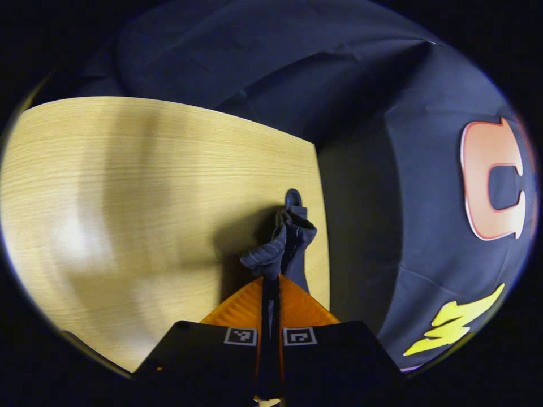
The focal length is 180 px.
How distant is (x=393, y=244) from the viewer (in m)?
0.30

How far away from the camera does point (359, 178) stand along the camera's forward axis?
35.2 cm

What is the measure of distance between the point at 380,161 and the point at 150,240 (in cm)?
39.7

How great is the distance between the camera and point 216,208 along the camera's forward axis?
20.0cm

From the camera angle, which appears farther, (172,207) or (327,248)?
(327,248)

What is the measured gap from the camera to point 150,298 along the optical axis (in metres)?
0.12

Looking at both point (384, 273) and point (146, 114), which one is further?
point (384, 273)

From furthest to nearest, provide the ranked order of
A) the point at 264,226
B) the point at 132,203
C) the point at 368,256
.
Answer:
1. the point at 368,256
2. the point at 264,226
3. the point at 132,203

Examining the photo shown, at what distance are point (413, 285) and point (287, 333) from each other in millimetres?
397

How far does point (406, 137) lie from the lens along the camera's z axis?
0.26 meters

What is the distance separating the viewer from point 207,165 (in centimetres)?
19.7

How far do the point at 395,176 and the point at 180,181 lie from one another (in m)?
0.36

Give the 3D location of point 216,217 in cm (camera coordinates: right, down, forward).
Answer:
(-6.2, 1.8, 19.9)

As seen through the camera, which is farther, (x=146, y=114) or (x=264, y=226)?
(x=264, y=226)

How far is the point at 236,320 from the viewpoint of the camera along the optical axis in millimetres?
78

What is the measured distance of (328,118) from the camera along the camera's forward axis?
1.240ft

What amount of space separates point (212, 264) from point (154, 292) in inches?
3.09

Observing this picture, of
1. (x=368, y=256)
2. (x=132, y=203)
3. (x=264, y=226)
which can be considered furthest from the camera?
(x=368, y=256)

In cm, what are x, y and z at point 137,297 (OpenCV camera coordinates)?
(-12.9, 10.1, 11.4)

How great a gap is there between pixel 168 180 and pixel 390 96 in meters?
0.44

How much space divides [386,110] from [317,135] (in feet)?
0.65

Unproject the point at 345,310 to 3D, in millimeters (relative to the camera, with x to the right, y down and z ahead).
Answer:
(211, 348, 402)

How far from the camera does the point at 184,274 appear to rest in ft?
0.52
